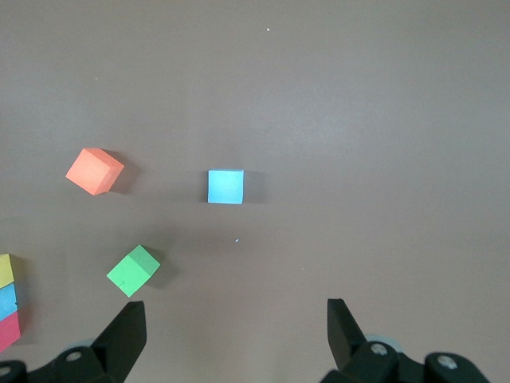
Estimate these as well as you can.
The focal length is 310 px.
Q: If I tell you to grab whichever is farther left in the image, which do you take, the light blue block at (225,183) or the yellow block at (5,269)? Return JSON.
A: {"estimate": "the yellow block"}
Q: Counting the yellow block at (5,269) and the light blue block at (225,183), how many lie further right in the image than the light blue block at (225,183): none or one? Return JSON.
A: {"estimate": "none"}
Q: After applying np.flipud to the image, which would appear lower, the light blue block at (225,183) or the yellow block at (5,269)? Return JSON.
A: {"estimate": "the light blue block"}
